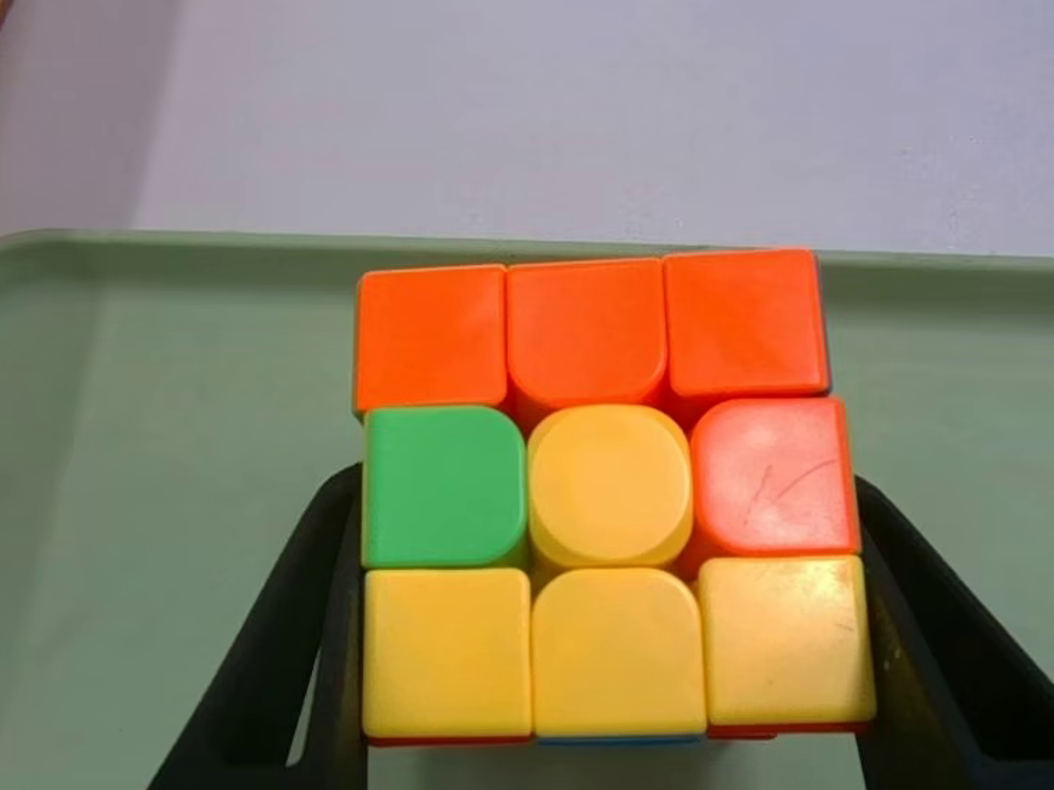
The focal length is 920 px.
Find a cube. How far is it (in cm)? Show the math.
Position in the image: (612, 485)
Endpoints: (528, 488), (691, 483)
Size in pixels = sqrt((691 - 528)^2 + (488 - 483)^2) = 163 px
Actual size: about 1.9 cm
Distance = focal length * actual size / size in pixels = 920 * 1.9 / 163 = 10.7 cm
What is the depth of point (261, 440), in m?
0.175
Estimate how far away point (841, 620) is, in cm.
10.4
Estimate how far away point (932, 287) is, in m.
0.163
